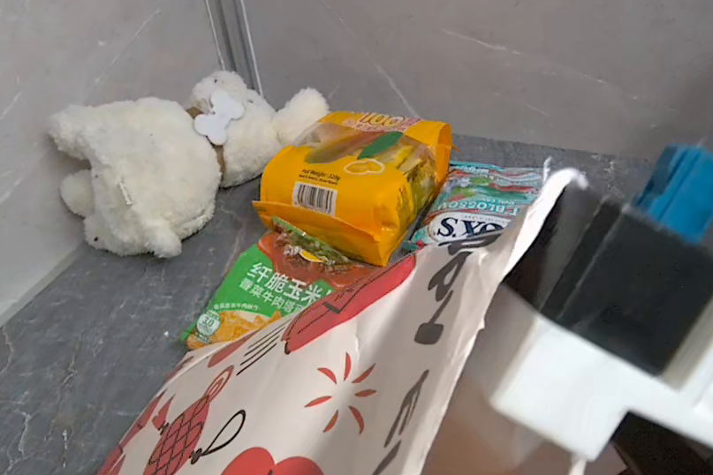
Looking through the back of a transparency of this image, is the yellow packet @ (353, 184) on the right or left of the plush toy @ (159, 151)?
Left

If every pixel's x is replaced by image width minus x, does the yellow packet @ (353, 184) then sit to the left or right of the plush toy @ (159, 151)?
Left

